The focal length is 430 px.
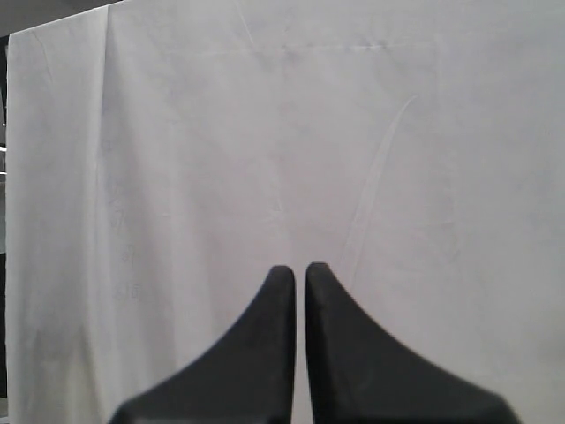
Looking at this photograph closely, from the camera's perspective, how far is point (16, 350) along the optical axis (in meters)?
0.851

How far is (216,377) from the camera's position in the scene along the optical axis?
0.212 feet

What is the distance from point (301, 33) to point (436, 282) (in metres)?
0.540

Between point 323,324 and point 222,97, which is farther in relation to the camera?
point 222,97

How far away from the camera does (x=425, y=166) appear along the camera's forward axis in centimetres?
79.7

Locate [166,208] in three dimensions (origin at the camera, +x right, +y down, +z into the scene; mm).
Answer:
(-221, 28, 838)

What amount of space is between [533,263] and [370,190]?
0.298m

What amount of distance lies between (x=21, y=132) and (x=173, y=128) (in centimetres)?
33.8

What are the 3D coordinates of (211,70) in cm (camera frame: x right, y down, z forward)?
(-14.1, -25.0, 87.7)

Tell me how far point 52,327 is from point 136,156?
0.363 meters

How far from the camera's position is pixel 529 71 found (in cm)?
80.1

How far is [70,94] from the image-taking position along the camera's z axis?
35.69 inches

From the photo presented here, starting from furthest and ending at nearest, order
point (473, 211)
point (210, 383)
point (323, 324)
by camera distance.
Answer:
point (473, 211)
point (323, 324)
point (210, 383)

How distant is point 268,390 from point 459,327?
0.781 metres

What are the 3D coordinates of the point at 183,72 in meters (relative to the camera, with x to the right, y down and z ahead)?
(-0.198, -0.245, 0.880)

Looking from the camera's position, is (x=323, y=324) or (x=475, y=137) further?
(x=475, y=137)

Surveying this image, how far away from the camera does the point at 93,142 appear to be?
2.849 feet

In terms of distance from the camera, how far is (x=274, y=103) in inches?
33.47

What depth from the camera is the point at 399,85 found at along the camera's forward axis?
832mm

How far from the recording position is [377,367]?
0.218 ft

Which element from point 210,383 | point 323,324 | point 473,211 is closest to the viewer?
point 210,383

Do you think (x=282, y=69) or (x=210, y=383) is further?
(x=282, y=69)

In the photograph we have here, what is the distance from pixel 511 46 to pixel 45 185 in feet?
3.099
